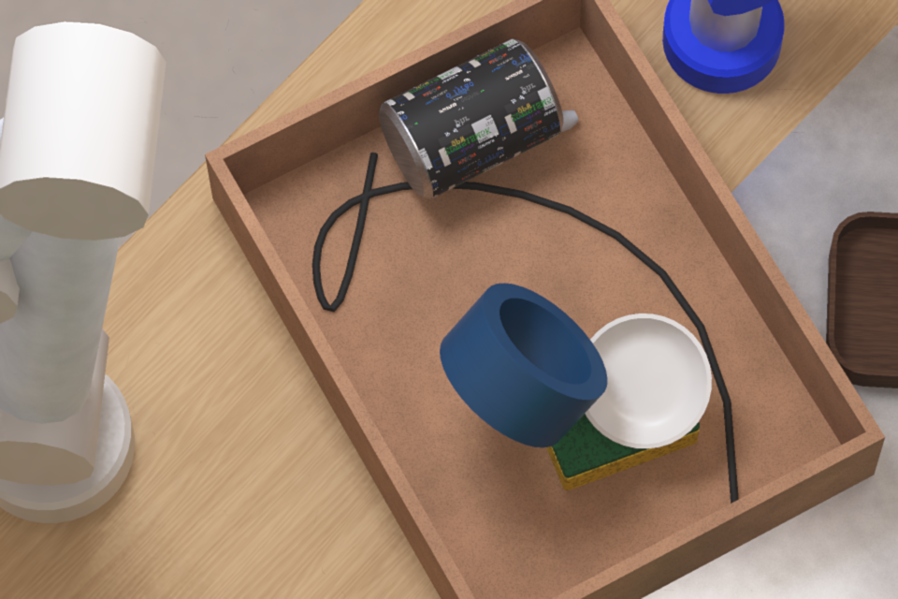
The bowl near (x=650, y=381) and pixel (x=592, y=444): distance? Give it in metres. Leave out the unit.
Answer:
0.06
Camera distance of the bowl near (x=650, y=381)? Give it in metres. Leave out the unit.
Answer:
2.42
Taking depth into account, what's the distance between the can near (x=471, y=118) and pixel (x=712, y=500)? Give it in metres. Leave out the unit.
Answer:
0.31
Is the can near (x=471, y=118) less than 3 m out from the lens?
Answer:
Yes.
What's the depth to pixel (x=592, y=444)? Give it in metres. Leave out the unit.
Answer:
2.42
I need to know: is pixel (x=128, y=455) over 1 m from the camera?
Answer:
Yes.
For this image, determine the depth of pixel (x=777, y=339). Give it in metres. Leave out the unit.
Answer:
2.48
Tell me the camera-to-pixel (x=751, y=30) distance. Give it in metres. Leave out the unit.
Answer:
2.52
